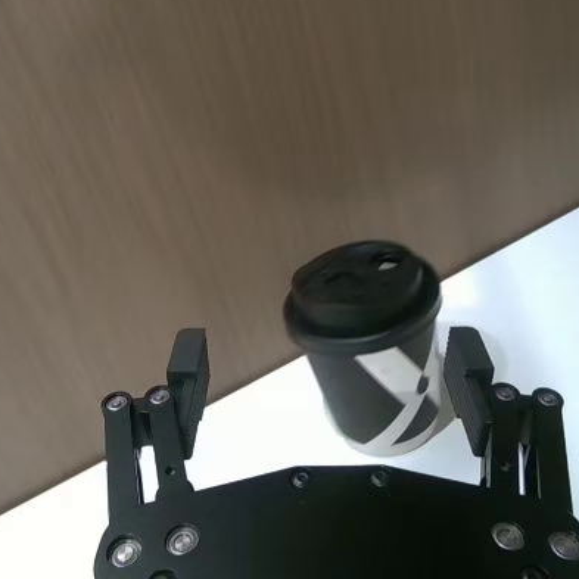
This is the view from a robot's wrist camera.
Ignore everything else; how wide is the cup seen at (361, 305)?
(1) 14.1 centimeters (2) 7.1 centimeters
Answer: 2
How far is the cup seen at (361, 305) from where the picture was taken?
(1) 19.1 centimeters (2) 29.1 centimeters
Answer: 2
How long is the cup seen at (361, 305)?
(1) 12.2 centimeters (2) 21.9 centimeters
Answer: 1
